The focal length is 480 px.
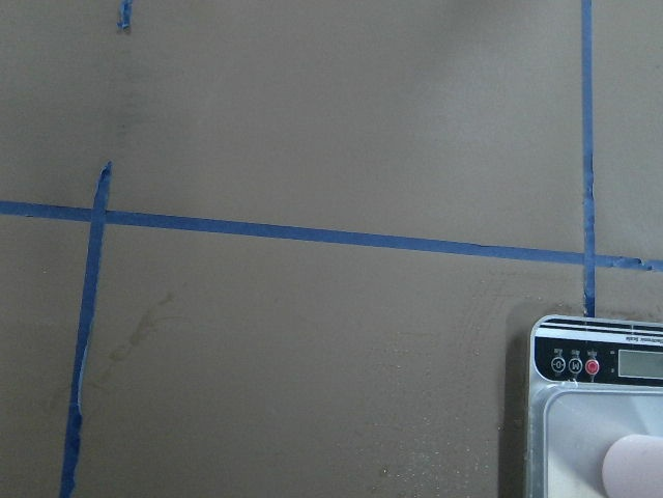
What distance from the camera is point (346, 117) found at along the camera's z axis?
1.311 feet

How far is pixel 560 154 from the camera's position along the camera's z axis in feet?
1.39

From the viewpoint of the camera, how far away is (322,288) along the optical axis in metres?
0.38

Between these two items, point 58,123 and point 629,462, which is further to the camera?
point 58,123

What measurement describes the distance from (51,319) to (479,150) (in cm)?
36.3

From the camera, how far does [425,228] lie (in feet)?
1.31

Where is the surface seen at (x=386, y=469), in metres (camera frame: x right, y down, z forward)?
(0.043, 0.168, 0.373)

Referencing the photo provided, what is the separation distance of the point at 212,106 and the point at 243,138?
0.04 m

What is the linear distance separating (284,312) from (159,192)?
0.13 metres

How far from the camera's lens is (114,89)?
375 mm

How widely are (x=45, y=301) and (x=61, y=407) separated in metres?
0.08

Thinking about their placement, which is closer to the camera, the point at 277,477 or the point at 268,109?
the point at 277,477

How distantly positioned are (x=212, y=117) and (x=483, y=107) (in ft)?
0.75

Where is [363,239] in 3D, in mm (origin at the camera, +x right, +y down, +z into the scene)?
(25, -10, 391)

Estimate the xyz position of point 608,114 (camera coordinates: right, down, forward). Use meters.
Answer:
(0.250, -0.124, 0.434)

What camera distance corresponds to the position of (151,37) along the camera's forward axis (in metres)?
0.38

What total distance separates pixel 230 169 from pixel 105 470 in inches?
9.43

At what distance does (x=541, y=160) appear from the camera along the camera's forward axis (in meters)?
0.42

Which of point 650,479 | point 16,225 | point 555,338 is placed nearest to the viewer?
point 650,479

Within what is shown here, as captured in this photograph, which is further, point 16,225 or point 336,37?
point 336,37

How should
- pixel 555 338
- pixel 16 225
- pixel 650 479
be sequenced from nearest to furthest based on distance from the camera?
pixel 650 479
pixel 16 225
pixel 555 338

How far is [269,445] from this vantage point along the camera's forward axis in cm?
36.3

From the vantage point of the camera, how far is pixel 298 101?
0.40 metres
